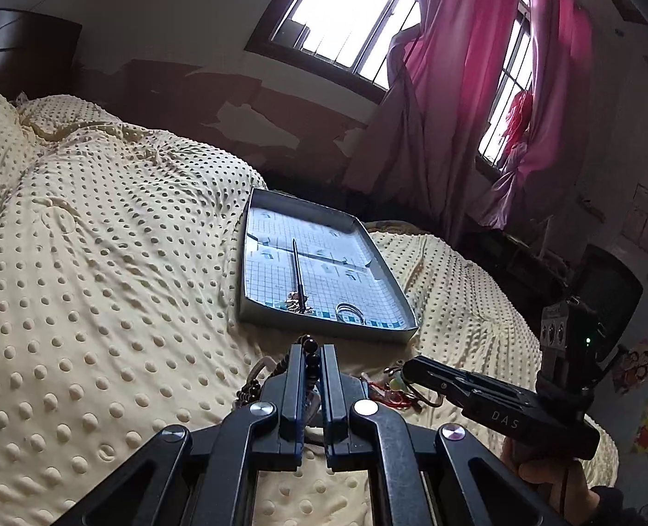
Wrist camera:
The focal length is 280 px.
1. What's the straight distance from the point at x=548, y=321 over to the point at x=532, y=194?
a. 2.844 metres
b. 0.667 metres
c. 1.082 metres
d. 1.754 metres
d
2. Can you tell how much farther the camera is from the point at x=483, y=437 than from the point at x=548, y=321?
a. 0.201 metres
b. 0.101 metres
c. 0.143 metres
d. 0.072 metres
d
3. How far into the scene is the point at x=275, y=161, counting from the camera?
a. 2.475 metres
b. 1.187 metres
b
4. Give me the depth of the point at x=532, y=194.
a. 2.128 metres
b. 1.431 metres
b
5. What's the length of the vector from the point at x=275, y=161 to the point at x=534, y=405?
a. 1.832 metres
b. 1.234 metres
b
